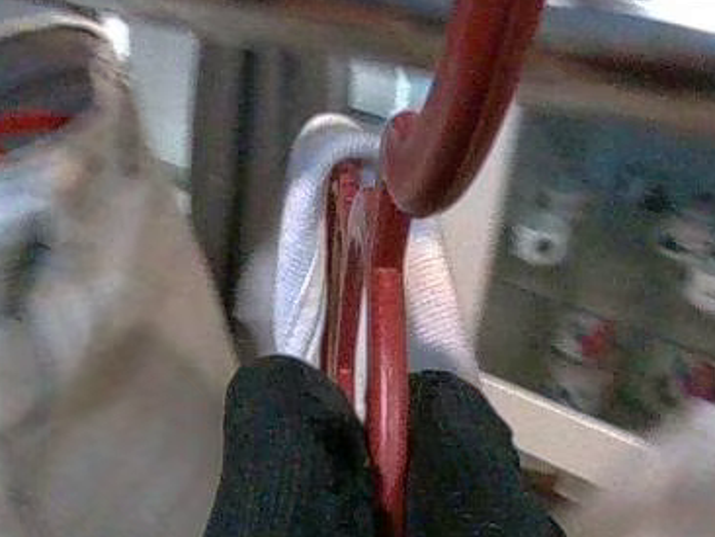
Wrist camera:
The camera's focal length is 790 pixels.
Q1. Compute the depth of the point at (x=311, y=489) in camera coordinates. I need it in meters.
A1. approximately 0.067 m

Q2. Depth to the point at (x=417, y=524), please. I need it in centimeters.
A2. approximately 6.8 cm

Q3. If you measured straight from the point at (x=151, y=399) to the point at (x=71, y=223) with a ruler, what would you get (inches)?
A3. approximately 4.6 in

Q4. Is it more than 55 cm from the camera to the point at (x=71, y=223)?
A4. no

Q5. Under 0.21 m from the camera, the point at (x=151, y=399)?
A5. no

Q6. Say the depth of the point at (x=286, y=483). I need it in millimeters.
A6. approximately 67 mm

